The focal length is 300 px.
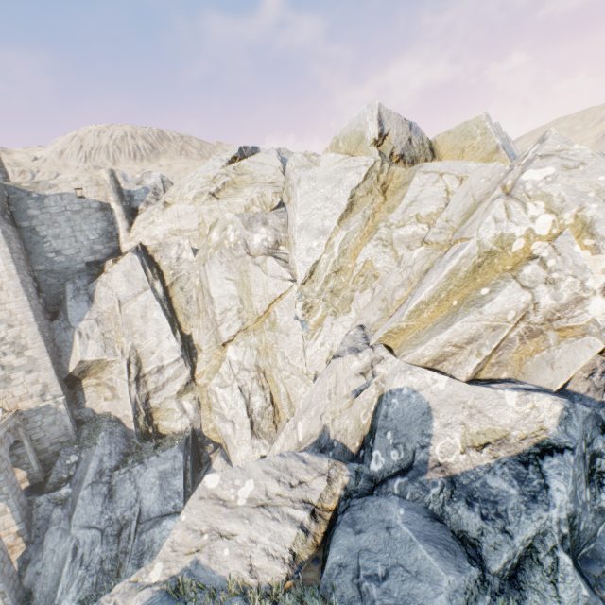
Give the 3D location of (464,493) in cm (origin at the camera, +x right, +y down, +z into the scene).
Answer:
(280, 330, 522)

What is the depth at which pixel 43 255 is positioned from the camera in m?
21.2

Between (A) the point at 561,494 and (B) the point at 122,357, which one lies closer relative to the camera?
(A) the point at 561,494

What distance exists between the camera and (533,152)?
355 inches

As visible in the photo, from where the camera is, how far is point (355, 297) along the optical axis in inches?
524

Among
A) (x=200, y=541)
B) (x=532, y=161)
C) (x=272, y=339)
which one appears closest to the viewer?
(x=200, y=541)

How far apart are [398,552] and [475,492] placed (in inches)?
64.2

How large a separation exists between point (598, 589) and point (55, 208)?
29631 mm

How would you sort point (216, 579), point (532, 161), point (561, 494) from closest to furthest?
point (561, 494) < point (216, 579) < point (532, 161)

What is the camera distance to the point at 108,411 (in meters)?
19.7

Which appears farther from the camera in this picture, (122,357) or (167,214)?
(167,214)

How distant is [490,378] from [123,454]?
20.0 metres

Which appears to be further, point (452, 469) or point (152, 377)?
point (152, 377)

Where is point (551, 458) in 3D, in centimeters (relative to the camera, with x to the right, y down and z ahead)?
(385, 242, 468)

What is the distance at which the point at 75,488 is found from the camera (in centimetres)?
1727

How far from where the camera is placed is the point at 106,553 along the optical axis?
1527 cm

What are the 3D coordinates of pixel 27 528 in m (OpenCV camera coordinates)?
(-14.98, 12.35, 16.50)

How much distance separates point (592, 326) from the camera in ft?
20.6

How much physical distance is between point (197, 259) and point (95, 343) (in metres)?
8.65

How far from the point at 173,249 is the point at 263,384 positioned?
41.8 feet

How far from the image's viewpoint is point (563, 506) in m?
4.19

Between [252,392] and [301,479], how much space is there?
8.74 m

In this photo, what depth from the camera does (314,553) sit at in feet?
19.3
